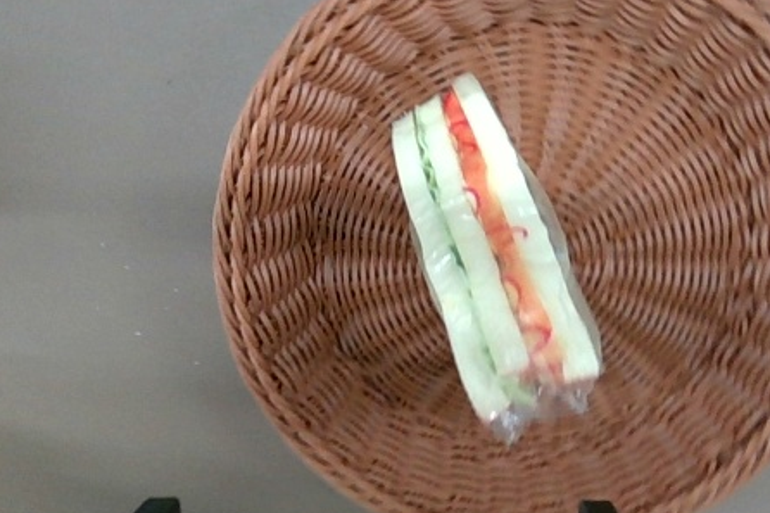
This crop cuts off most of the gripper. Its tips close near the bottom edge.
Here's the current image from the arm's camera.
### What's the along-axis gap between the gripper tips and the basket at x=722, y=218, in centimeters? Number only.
17.7

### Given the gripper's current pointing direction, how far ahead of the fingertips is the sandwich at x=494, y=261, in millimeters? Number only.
97

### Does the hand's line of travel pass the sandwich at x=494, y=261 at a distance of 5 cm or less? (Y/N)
N.

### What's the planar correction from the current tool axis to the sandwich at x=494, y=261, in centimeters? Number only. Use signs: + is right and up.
(3.5, 5.0)

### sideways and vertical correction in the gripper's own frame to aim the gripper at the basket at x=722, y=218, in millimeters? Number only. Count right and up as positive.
(155, 62)

